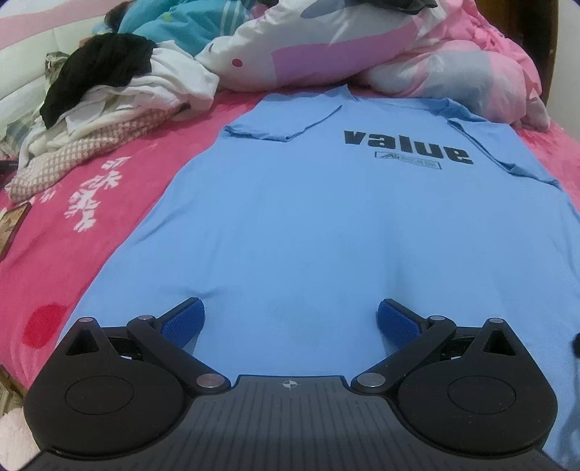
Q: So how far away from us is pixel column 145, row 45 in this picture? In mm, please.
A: Roughly 341 mm.
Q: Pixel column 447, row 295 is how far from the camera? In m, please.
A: The depth is 0.147 m.
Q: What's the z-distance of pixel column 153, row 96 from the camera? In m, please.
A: The camera is 0.326 m from pixel column 153, row 96.
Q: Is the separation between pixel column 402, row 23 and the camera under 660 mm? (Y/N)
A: Y.
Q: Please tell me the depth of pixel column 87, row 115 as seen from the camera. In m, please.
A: Roughly 0.318 m.
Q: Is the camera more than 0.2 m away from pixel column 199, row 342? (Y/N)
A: N.
